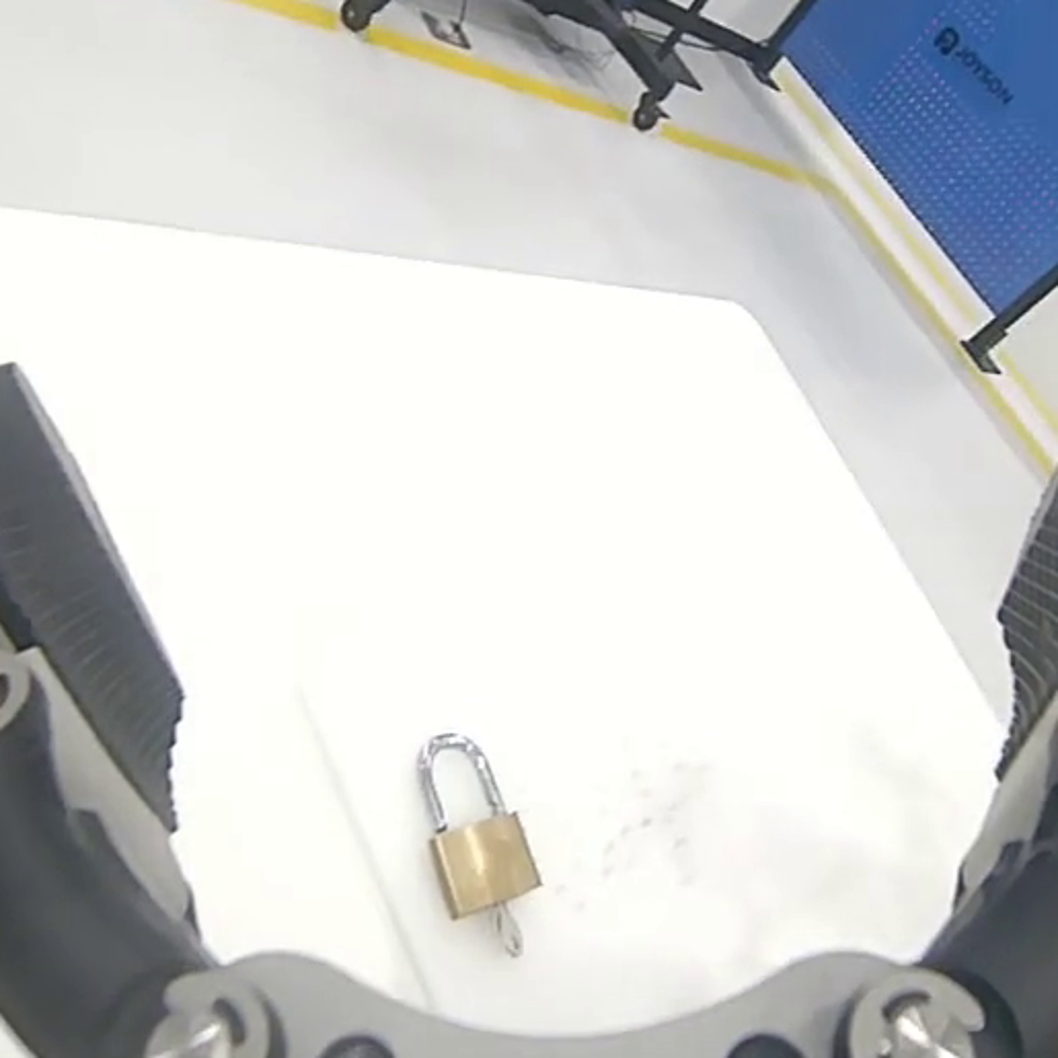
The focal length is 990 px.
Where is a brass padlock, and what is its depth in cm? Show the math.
Pixel: (481, 861)
Edges: (449, 734), (509, 954)
Size in the image = √((509 − 449)² + (954 − 734)²) = 228 px
True size ≈ 9.6 cm
Depth = focal length × true size ÷ size in the image = 990 × 9.6 ÷ 228 = 41.7 cm
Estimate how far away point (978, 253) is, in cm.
317.0
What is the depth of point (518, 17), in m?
2.778
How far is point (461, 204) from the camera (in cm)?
202.7
